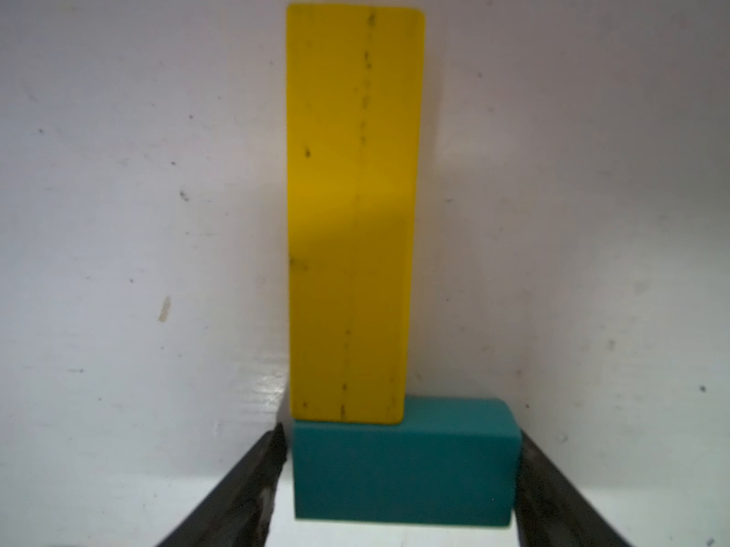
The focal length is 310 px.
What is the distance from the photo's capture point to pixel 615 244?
76 millimetres

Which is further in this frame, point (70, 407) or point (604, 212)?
point (70, 407)

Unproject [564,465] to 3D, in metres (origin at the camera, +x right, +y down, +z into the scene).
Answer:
(0.061, 0.054, 0.089)

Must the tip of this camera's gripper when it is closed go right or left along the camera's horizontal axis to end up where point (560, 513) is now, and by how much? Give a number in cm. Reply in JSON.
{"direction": "right", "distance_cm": 3.5}

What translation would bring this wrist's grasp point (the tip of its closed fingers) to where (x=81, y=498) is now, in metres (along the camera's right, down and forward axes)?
(-0.096, 0.016, 0.008)

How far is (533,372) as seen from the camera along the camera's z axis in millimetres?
84

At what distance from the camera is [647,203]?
0.073 meters

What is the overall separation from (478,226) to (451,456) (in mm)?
54

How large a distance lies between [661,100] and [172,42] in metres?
0.117

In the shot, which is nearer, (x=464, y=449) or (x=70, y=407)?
(x=464, y=449)

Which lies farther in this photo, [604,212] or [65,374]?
[65,374]

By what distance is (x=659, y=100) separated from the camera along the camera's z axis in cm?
6.8

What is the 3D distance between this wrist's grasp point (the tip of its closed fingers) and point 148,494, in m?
0.077

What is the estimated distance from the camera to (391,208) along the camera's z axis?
6.6 cm

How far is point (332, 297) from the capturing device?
2.78 inches

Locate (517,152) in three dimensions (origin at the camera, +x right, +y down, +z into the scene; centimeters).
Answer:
(3.8, -2.8, 7.3)

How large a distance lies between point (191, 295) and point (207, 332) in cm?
1.1

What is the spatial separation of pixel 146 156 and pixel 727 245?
15.1 centimetres

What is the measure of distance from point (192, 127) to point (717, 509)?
0.183 m

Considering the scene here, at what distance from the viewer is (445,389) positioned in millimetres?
87

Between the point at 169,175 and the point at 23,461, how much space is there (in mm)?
96

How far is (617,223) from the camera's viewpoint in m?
0.075

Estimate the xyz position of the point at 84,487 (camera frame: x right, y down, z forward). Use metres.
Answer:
(-0.087, 0.062, 0.102)

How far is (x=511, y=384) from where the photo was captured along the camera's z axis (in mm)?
85
